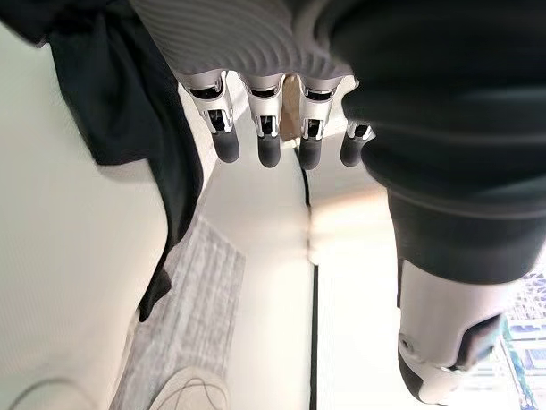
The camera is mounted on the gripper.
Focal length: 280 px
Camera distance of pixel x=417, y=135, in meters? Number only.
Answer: 0.052
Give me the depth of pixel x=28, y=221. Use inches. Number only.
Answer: 10.2
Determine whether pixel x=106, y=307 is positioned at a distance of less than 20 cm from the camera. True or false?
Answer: false
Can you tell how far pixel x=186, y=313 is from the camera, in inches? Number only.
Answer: 36.8
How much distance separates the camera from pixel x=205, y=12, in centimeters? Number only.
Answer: 6.6
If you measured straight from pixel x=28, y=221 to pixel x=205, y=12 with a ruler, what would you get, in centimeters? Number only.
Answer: 28.6
